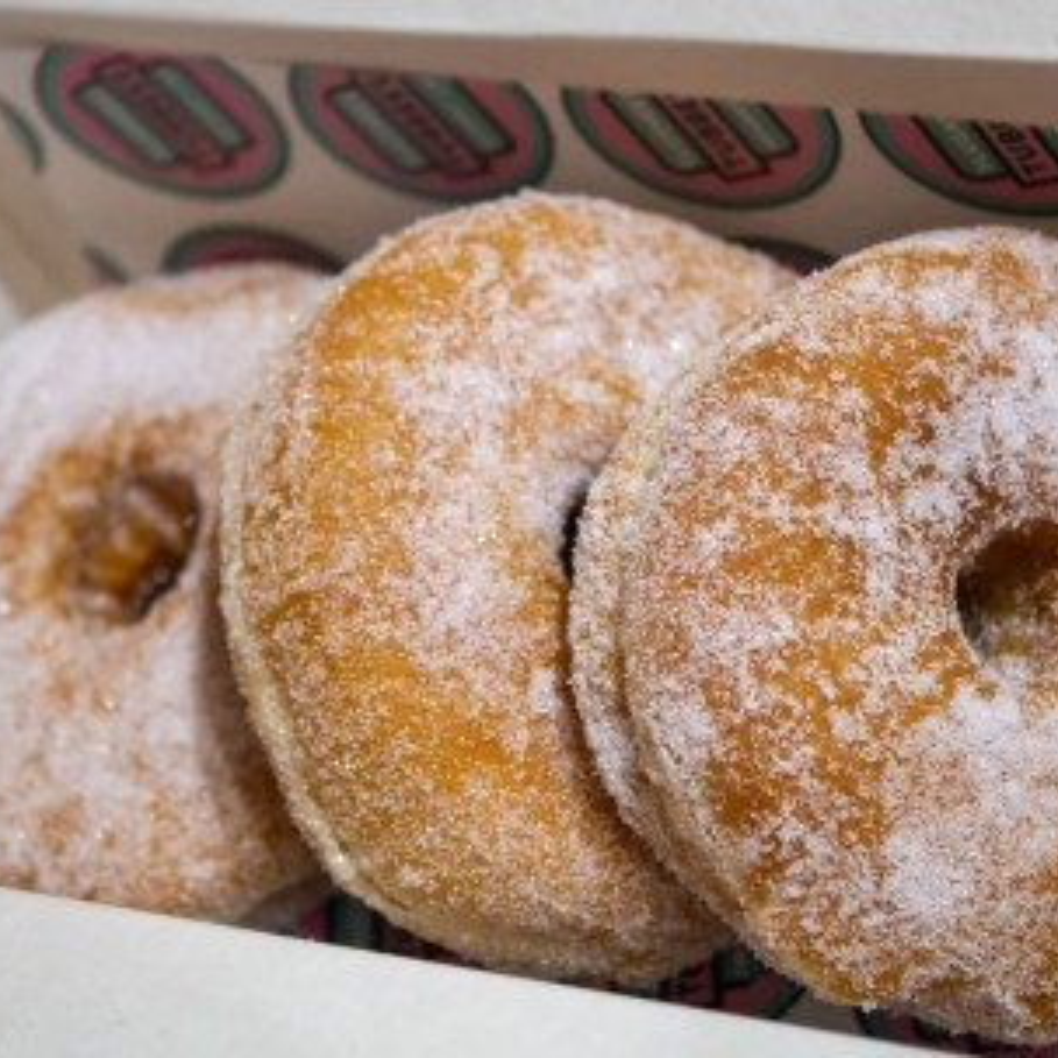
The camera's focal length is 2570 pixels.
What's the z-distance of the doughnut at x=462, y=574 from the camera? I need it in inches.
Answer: Looks like 12.2 inches.
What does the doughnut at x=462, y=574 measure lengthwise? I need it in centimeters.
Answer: About 9.0 centimeters, I think.
